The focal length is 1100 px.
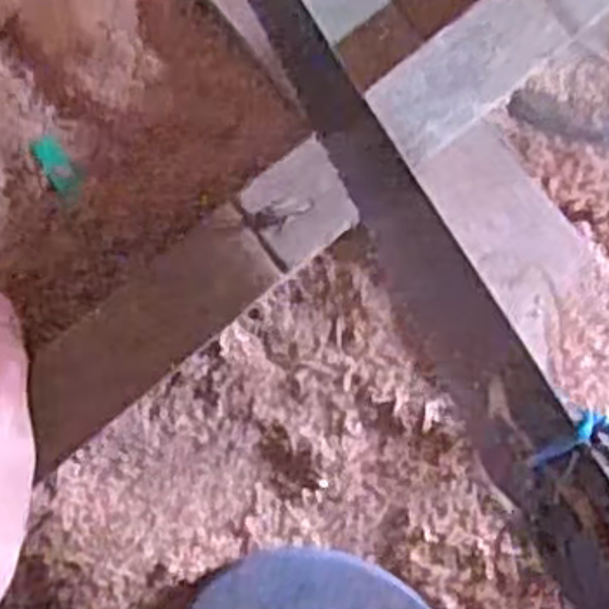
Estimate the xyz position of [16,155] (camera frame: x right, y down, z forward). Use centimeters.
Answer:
(-12.3, -6.3, 46.1)

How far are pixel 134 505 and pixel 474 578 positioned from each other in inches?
5.74

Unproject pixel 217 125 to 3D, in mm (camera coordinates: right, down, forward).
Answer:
(-38, -78, 475)

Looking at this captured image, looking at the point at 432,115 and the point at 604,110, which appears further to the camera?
the point at 604,110

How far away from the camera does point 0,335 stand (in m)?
0.372

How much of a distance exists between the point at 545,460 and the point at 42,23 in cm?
28.8

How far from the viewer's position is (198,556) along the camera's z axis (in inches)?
18.18

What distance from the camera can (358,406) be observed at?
0.471 m

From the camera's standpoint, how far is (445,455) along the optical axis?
0.470m

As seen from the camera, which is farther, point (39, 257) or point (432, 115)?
point (39, 257)

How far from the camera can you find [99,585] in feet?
1.484

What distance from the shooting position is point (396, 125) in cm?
41.8

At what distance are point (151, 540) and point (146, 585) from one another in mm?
18

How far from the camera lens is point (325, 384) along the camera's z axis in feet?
1.545

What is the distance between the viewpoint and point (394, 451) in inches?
18.59

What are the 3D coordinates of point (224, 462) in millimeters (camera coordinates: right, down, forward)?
(-34, 66, 469)

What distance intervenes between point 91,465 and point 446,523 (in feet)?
0.495

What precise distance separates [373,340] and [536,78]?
142 mm

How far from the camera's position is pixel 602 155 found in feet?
1.628

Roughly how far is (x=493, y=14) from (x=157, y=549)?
25.5 centimetres

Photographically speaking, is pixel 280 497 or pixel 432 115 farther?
pixel 280 497
